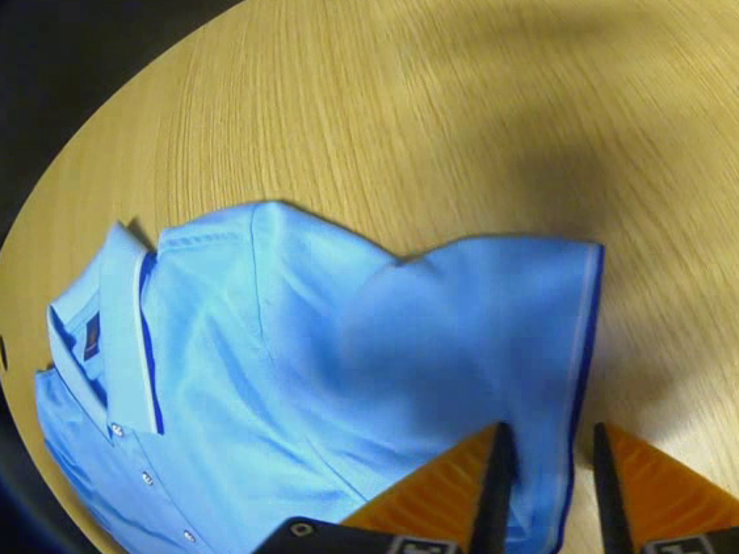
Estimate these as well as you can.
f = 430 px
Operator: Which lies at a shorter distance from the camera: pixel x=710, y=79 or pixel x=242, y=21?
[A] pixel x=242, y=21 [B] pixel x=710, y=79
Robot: B
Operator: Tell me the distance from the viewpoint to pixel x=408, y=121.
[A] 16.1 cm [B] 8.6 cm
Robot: A
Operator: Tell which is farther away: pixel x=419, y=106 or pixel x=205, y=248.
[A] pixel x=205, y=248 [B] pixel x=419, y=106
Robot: A
